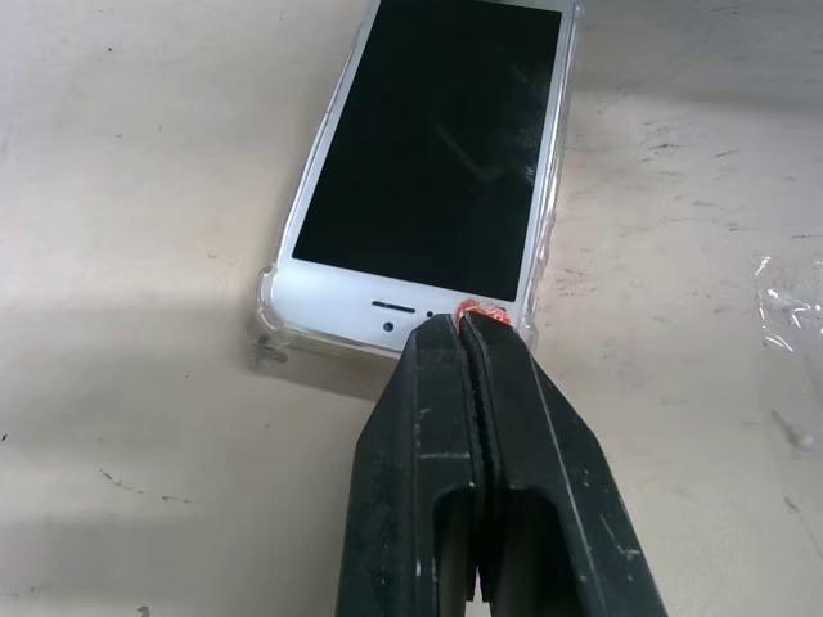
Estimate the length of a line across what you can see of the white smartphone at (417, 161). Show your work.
True size ~ 6.0 cm
Opposite edges: (318, 136), (553, 196)
Size in pixels = sqrt((553 - 318)**2 + (196 - 136)**2) = 243 px
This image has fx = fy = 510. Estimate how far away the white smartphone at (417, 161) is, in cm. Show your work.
Depth = focal length * true size / size in pixels = 510 * 6.0 / 243 = 12.6 cm
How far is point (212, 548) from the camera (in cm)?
9.1
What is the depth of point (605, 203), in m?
0.121
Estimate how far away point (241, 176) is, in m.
0.129
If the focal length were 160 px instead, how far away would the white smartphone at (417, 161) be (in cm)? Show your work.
Depth = focal length * true size / size in pixels = 160 * 6.0 / 243 = 4.0 cm
